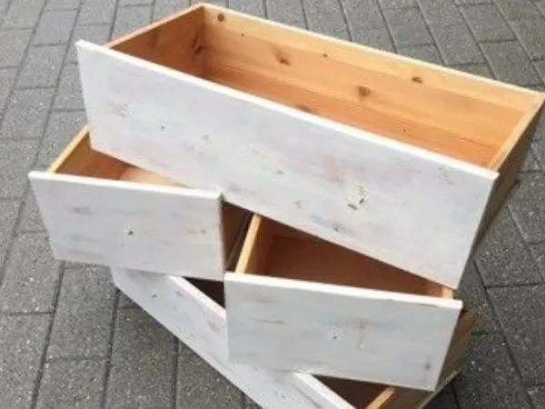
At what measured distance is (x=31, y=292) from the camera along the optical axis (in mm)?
1632

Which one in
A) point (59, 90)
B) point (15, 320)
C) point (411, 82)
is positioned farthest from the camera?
point (59, 90)

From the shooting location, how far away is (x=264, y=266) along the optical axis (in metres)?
1.45

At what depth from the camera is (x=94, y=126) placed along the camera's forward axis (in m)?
1.36

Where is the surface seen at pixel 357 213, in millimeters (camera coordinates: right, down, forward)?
(132, 13, 1141)

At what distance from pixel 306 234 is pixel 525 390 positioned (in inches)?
20.8

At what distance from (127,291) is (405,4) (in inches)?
60.2

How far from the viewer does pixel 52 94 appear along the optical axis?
2207 millimetres

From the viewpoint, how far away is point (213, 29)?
1.50m

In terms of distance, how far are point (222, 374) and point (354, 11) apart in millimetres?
1513

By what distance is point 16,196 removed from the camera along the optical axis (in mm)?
1872

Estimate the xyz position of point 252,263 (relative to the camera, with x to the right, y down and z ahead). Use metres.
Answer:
(-0.03, 0.10, 1.24)

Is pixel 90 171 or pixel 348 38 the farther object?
pixel 348 38

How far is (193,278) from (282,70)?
0.46 metres

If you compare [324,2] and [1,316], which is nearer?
[1,316]

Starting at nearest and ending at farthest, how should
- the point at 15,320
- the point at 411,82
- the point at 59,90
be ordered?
the point at 411,82
the point at 15,320
the point at 59,90

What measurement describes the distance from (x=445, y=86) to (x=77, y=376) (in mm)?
904

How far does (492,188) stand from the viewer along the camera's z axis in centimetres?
100

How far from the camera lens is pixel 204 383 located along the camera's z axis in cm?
145

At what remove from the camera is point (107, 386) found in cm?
144

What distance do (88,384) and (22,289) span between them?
0.32 m

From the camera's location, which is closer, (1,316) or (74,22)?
(1,316)

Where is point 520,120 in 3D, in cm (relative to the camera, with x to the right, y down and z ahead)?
(40, -14, 118)
